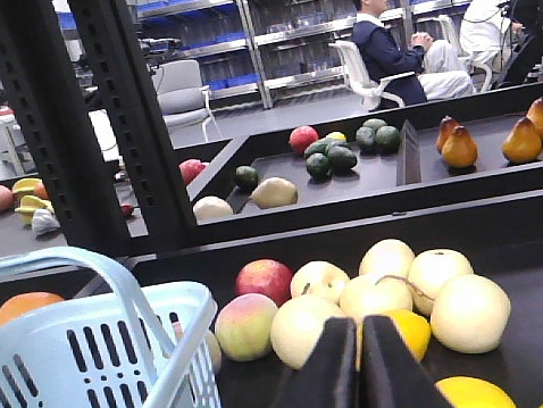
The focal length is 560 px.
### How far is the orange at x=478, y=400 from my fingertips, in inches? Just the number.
14

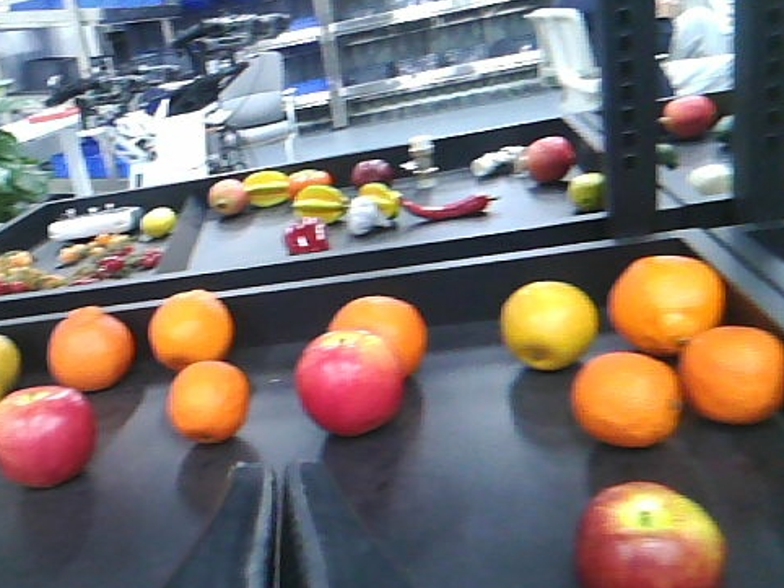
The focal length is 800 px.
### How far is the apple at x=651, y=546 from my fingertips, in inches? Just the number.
14

